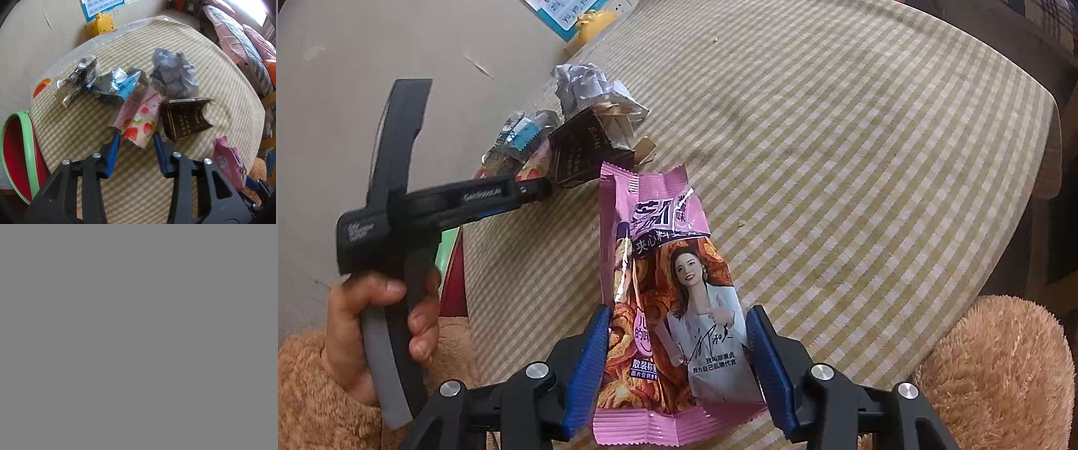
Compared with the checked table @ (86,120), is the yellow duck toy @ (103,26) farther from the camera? yep
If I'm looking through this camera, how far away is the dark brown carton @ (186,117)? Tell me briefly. About 122 mm from the camera.
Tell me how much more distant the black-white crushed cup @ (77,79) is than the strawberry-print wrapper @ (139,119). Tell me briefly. Around 24 mm, I think.
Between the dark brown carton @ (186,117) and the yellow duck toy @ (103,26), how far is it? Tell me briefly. Roughly 584 mm in a straight line.
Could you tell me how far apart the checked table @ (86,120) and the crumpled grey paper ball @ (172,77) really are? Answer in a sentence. It's about 139 mm.
